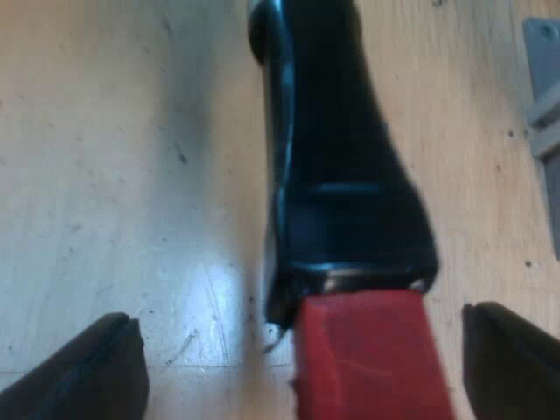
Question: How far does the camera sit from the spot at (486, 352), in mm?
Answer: Estimated at 106 mm.

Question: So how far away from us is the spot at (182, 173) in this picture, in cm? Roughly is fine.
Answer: Close to 25 cm.

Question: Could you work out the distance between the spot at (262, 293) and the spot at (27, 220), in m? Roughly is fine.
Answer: Straight line: 0.11 m.

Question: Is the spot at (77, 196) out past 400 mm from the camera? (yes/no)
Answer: no

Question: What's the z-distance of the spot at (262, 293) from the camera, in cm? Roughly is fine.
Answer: The spot at (262, 293) sits about 24 cm away.

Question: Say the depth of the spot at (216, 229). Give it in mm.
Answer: Close to 242 mm.

